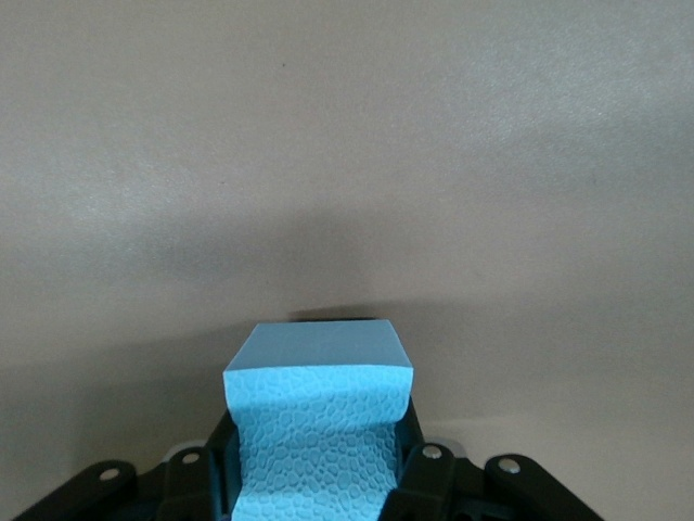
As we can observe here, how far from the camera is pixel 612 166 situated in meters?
0.178

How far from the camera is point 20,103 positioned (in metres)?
0.192

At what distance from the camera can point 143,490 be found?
0.107 m

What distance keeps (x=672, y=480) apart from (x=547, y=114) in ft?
0.617

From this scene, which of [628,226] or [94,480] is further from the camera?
[628,226]

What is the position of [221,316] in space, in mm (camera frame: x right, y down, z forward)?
(-63, 27, 206)

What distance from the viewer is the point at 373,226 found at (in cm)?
19.1

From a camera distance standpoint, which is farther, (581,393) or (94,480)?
(581,393)

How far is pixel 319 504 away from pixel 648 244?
0.173 m

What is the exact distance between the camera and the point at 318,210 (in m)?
0.192

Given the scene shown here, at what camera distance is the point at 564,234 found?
18.5 centimetres

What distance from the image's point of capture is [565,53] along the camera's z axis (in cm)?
17.1

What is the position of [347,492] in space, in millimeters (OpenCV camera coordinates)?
(-1, 72, 131)

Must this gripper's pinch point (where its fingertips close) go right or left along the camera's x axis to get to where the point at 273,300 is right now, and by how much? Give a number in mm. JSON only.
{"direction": "left", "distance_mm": 26}

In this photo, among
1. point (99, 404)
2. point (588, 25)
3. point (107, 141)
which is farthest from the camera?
point (99, 404)

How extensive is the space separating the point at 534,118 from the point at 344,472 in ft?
0.514

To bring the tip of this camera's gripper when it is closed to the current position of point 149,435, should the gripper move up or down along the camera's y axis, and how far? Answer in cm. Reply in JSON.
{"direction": "down", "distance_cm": 3.3}

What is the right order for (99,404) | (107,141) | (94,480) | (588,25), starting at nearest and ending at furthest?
(94,480) → (588,25) → (107,141) → (99,404)

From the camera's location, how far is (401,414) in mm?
136

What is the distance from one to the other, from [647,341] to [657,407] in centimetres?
3.4

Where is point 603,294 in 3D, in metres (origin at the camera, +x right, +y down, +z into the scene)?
(0.115, 0.015, 0.189)

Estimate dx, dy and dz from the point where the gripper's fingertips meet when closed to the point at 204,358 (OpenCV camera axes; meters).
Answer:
(-0.062, -0.011, 0.047)

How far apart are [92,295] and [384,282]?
14.6 centimetres

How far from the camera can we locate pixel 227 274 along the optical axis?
0.201 meters

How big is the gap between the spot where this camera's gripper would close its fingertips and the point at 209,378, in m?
0.078

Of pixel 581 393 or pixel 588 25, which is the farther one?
pixel 581 393

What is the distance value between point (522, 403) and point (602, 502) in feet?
0.227
